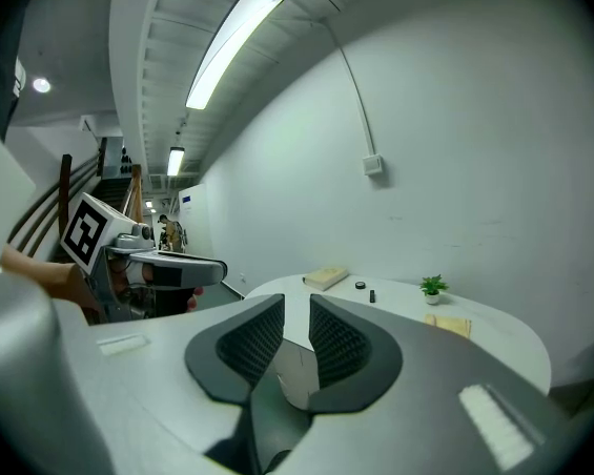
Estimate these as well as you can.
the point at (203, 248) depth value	313.6 cm.
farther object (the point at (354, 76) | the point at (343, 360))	The point at (354, 76).
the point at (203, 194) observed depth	294.9 cm.
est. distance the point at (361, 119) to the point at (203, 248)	351.2 cm.
